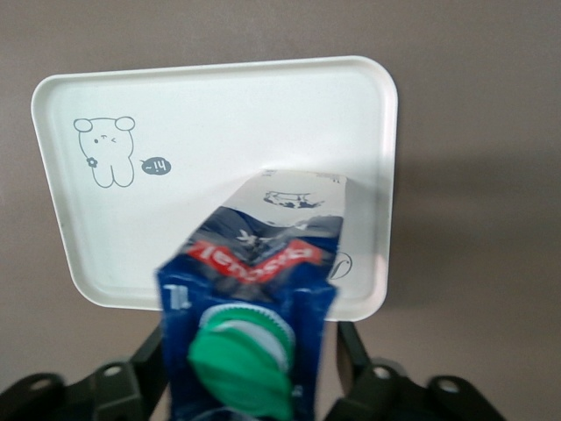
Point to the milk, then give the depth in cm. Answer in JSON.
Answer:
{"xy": [253, 281], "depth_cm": 11.5}

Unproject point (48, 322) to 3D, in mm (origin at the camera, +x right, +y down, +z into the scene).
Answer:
(-262, 124, 376)

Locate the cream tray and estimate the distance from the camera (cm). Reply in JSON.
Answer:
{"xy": [219, 132], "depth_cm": 28.3}

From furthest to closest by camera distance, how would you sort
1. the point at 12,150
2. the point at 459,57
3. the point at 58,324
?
the point at 58,324 > the point at 12,150 > the point at 459,57

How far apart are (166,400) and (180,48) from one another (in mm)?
356

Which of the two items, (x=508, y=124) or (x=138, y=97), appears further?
(x=138, y=97)

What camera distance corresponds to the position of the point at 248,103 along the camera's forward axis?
273mm

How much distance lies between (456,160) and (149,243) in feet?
0.916

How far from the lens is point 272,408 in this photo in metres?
0.106

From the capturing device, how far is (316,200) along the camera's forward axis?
199 millimetres

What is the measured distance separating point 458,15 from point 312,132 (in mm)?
129

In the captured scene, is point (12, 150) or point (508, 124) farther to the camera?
point (12, 150)

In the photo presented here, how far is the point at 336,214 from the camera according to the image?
17.7 centimetres

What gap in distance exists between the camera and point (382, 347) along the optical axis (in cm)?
32.0

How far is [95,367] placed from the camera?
1.262ft

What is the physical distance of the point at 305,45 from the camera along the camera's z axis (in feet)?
0.842

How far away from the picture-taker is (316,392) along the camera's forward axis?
4.60 inches

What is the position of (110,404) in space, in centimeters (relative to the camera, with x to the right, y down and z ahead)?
(-4.8, 5.4, 9.4)

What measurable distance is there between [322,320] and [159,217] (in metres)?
0.243
